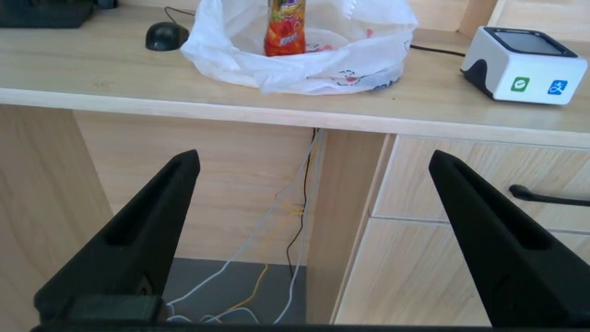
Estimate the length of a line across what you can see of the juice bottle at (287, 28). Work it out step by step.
Physical size ≈ 5.1 cm
Edges: (268, 28), (303, 28)
Size in pixels = 303 - 268 = 35 px
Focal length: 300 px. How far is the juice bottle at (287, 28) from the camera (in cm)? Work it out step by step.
Depth = focal length × physical size / size in pixels = 300 × 5.1 / 35 = 43.7 cm
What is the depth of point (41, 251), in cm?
80.0
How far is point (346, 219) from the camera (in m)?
0.541
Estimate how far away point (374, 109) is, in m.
0.341
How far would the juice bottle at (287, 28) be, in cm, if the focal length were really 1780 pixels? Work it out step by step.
Depth = focal length × physical size / size in pixels = 1780 × 5.1 / 35 = 259.4 cm
